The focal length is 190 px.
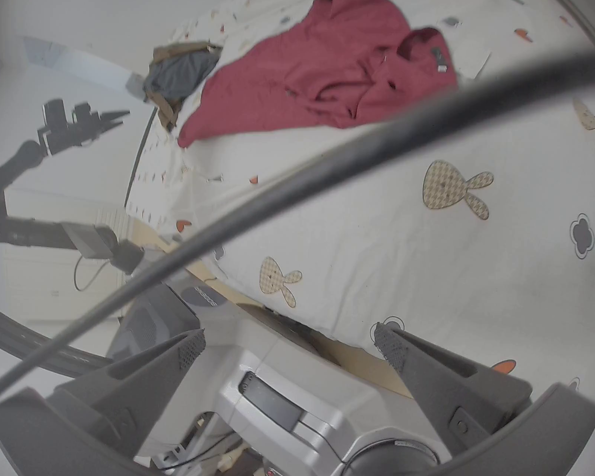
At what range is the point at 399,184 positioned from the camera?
0.688 feet

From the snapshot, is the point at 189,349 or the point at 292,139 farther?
the point at 292,139

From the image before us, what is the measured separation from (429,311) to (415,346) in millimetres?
152

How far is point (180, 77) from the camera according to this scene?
54.6 cm

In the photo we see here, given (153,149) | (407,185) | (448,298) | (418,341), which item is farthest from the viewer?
(153,149)

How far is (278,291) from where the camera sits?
29.3cm

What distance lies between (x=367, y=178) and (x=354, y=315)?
171 millimetres

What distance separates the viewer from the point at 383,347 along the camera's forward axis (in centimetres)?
8.9

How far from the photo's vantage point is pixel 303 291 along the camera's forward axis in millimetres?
268

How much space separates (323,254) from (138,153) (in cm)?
352.3

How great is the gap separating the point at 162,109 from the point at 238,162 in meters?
0.680

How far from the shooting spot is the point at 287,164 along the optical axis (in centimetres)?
30.1

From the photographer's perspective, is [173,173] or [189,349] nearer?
[189,349]

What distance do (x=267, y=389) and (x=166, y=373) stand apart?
190 millimetres

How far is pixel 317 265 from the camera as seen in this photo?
258 millimetres

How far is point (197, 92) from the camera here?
0.600 m

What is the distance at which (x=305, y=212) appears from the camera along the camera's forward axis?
10.80 inches

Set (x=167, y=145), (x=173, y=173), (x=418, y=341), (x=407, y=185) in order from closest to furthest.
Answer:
1. (x=418, y=341)
2. (x=407, y=185)
3. (x=173, y=173)
4. (x=167, y=145)

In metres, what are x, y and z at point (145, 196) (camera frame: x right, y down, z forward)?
(-0.707, -0.196, 0.745)

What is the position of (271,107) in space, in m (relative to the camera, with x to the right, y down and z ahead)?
(-0.047, -0.244, 0.320)

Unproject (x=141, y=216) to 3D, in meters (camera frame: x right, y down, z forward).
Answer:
(-0.745, -0.102, 0.758)

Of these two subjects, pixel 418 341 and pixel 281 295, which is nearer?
pixel 418 341

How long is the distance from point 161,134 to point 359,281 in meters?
1.062
